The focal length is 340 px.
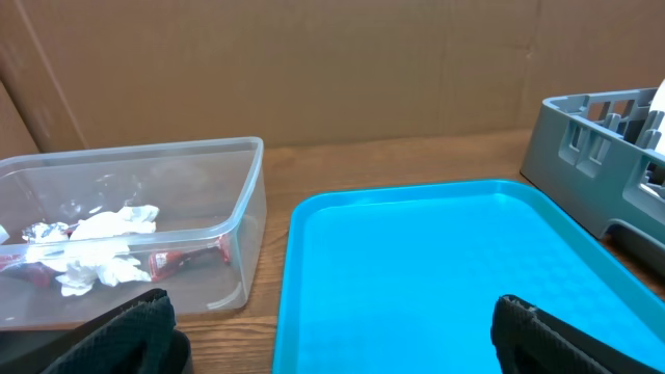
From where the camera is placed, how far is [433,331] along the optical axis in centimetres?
26.8

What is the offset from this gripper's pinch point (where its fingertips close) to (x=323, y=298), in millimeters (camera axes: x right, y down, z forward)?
(-8, 67, 211)

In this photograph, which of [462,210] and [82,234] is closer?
[82,234]

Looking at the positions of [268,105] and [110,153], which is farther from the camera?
[268,105]

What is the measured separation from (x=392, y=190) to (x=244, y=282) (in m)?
0.220

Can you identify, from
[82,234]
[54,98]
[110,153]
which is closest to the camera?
[82,234]

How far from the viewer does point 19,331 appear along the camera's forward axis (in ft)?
0.972

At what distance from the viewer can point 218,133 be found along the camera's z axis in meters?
0.596

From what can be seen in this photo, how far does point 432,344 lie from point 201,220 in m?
0.311

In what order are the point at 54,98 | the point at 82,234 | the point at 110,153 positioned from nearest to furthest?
the point at 82,234 → the point at 110,153 → the point at 54,98

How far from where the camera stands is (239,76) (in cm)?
54.7

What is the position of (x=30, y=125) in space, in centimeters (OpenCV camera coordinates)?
(-52.6, -10.9, 57.9)

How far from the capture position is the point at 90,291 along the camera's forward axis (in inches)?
11.02

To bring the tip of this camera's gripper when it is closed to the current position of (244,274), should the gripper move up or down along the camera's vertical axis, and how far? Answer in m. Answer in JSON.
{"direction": "down", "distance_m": 0.041}

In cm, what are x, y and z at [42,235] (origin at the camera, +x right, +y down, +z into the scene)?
(-32.5, 5.3, 37.2)

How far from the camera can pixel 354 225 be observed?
1.294 ft

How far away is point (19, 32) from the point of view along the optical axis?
50.7 cm

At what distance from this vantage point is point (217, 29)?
0.511 metres

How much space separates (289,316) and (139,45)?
48.4 cm

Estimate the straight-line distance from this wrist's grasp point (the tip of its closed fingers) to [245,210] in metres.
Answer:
0.193

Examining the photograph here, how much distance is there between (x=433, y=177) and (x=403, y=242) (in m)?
0.160

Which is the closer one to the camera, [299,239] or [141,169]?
[299,239]

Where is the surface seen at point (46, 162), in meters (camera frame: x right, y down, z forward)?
(-0.346, -0.031, 0.401)

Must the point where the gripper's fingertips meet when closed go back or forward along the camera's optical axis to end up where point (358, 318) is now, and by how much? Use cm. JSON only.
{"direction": "forward", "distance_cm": 18.9}

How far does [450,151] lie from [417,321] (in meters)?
0.347

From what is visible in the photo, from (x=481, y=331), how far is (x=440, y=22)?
451mm

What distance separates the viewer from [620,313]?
0.271 meters
